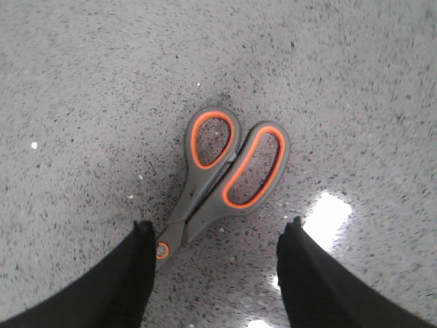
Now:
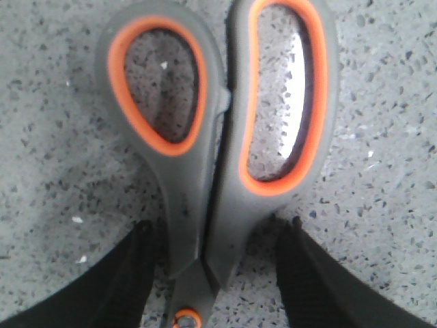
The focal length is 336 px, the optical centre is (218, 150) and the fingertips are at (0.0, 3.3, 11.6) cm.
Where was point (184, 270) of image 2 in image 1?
[175, 222]
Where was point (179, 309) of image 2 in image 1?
[161, 241]
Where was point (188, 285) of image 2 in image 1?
[172, 231]
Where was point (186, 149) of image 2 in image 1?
[206, 168]
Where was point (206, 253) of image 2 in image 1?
[189, 220]
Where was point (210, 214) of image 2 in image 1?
[201, 203]
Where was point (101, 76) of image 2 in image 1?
[190, 124]
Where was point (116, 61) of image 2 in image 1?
[199, 121]
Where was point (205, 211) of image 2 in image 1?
[200, 200]
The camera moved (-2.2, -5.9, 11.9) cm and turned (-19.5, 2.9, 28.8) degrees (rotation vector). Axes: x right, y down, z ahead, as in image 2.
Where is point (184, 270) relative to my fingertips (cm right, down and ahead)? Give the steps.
Same point in image 1: (175, 222)
Lens distortion: small
With the camera's turn undone = (175, 222) rotated by (19.5, -2.9, -28.8) degrees = (171, 127)
Parallax in y = 127 - 270 = -143 px
Pixels from centre = 127 - 150 = -23 px
Depth = (focal length * move down - pixels from centre * move ahead) / parallax = (336 * (-5.9) - (-23) * 11.9) / (-143) = (-1982.4 - (-273.7)) / (-143) = -1708.7 / (-143) = 11.9 cm
Right of the camera = (x - centre x) * depth / focal length = (184 - 218) * 11.9 / 336 = -1.2 cm
Down from the camera = (y - centre y) * depth / focal length = (270 - 150) * 11.9 / 336 = 4.2 cm
From the fingertips = (right, down, depth) - fingertips = (-1.2, 4.2, 11.9) - (0.0, 3.3, 11.6) = (-1.2, 0.9, 0.3) cm
Is that point where the fingertips would close? maybe
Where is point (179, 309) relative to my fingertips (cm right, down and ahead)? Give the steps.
Same point in image 1: (161, 241)
Lens distortion: small
With the camera's turn undone = (161, 241) rotated by (19.5, -2.9, -28.8) degrees = (168, 149)
Parallax in y = 149 - 309 = -160 px
Pixels from centre = 149 - 150 = -1 px
Depth = (focal length * move down - pixels from centre * move ahead) / parallax = (336 * (-5.9) - (-1) * 11.9) / (-160) = (-1982.4 - (-11.9)) / (-160) = -1970.5 / (-160) = 12.3 cm
Right of the camera = (x - centre x) * depth / focal length = (179 - 218) * 12.3 / 336 = -1.4 cm
Down from the camera = (y - centre y) * depth / focal length = (309 - 150) * 12.3 / 336 = 5.8 cm
From the fingertips = (right, down, depth) - fingertips = (-1.4, 5.8, 12.3) - (0.0, 3.3, 11.6) = (-1.4, 2.5, 0.7) cm
Is that point where the fingertips would close? no
